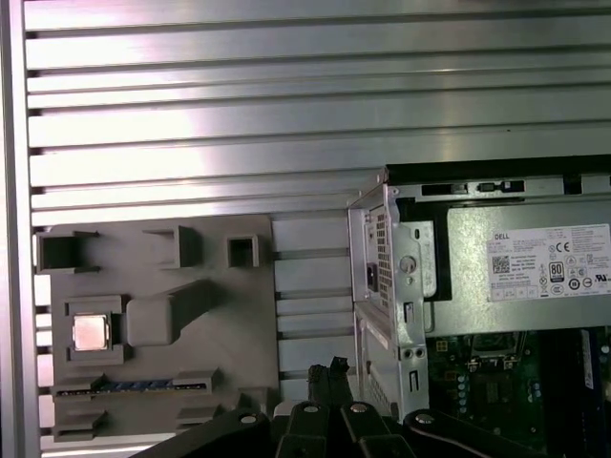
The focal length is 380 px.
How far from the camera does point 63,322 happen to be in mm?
366

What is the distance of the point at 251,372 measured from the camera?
0.37 metres

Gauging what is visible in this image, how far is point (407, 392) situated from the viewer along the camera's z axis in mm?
207

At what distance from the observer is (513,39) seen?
1.292ft

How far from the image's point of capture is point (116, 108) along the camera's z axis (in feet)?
1.26

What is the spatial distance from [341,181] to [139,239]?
209 mm

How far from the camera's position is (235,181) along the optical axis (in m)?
0.38

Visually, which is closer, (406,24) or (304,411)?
(304,411)

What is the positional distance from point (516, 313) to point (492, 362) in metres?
0.17

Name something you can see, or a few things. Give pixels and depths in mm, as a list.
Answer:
- cpu [92,334]: 356 mm

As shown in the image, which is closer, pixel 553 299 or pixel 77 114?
pixel 553 299

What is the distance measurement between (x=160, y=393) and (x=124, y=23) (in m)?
0.38

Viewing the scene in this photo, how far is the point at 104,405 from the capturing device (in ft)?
1.20

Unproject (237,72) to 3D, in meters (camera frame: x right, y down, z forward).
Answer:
(-0.069, -0.166, 0.388)

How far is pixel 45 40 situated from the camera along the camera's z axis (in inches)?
15.13

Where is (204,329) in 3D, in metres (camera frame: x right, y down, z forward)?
(-0.098, 0.094, 0.372)

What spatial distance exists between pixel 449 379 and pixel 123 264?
1.099 ft

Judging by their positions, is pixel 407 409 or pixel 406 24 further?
pixel 406 24
